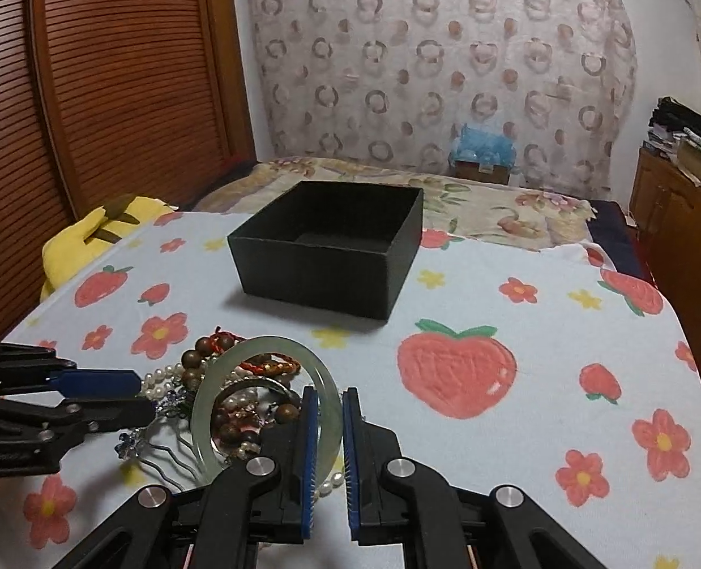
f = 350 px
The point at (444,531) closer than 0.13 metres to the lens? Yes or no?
yes
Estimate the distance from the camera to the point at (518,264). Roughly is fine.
approximately 0.30 metres
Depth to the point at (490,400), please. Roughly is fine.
approximately 0.19 metres
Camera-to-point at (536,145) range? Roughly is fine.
approximately 1.70 metres
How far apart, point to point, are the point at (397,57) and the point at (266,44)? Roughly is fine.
approximately 0.86 metres
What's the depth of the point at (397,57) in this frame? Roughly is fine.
approximately 1.70 metres
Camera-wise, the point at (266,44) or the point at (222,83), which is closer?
the point at (222,83)
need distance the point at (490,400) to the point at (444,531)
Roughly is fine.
approximately 0.15 metres
